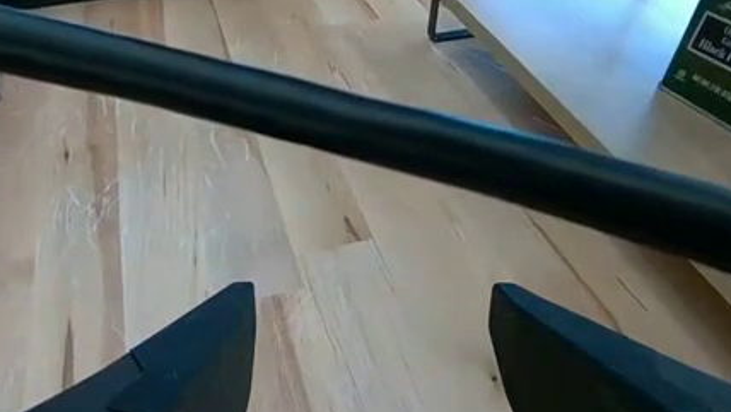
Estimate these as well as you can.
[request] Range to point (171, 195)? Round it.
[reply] Depth: 31 centimeters.
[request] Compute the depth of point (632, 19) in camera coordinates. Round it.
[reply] It's roughly 39 centimeters from the lens.
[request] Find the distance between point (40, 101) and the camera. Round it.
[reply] The camera is 37 centimeters from point (40, 101).
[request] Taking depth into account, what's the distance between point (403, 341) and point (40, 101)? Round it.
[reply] About 31 centimeters apart.
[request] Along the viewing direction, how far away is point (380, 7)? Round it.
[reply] Somewhere near 49 centimeters.
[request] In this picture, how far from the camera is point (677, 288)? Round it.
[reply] That's 28 centimeters.
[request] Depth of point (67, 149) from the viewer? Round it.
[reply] I'd say 34 centimeters.
